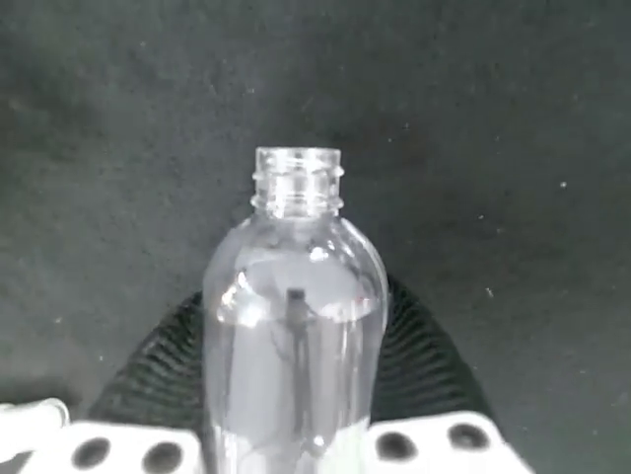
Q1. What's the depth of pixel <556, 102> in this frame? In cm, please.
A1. Depth: 10.6 cm.

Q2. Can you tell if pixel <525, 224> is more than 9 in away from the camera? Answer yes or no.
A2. No

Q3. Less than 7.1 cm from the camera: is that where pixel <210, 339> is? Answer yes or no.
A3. No

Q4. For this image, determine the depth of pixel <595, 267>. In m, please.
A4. Estimated at 0.128 m.

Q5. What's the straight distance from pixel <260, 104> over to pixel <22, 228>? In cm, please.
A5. 8.4 cm or so.

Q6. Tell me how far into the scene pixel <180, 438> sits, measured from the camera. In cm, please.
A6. 7.9 cm, roughly.

